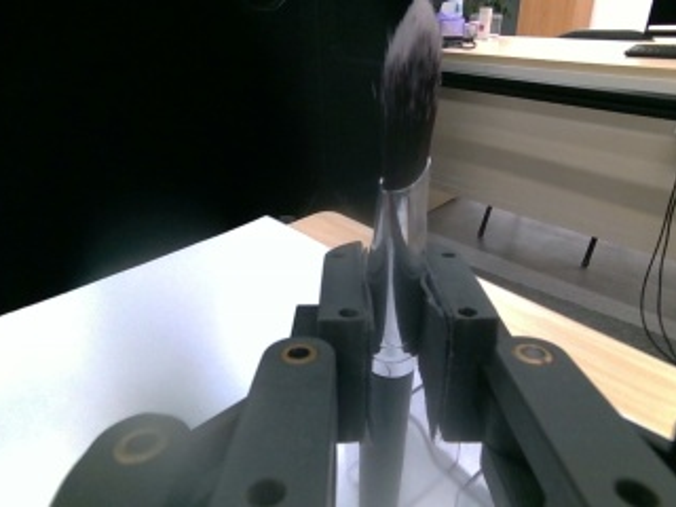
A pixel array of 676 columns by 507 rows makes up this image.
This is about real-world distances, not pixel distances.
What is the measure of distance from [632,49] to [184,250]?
1.366 m

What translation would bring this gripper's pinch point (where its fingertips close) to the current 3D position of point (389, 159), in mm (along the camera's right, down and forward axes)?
(-3, -23, -32)

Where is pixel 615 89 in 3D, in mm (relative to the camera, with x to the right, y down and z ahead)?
(532, -313, 858)

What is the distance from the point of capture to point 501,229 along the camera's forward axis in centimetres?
199.5

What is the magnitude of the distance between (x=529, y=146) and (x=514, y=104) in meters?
0.138

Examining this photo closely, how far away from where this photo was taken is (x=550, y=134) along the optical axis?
134.8cm

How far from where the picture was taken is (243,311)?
434 millimetres

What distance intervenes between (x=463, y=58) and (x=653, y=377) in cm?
127.9

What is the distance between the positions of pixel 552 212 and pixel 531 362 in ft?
5.020

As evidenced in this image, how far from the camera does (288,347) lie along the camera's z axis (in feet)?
0.235

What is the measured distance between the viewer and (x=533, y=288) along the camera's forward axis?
63.80 inches

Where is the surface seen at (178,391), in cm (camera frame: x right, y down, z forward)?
(-12.0, 10.5, 34.9)

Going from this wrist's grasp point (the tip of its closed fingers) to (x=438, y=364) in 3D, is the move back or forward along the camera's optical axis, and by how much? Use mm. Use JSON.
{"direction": "back", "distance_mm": 33}

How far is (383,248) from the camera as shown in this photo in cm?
8.6

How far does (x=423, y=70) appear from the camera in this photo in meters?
0.072

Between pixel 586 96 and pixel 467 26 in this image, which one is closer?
pixel 586 96

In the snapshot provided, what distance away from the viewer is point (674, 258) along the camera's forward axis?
1.239 metres

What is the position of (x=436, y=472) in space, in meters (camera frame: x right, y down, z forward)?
(0.056, 0.125, 0.260)

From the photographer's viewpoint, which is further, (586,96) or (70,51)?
(586,96)

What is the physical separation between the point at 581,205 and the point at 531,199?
6.33 inches

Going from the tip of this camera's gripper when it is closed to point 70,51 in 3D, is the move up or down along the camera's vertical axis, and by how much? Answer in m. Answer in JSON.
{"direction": "up", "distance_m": 0.351}

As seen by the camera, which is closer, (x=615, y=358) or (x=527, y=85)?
(x=615, y=358)

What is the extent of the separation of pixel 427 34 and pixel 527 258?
186.8 cm

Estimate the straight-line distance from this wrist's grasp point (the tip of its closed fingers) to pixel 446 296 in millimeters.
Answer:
33

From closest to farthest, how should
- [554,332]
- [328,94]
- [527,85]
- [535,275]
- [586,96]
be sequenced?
[554,332] < [586,96] < [527,85] < [328,94] < [535,275]

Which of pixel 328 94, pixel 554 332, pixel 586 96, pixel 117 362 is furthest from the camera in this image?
pixel 328 94

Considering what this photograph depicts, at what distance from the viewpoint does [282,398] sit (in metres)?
0.060
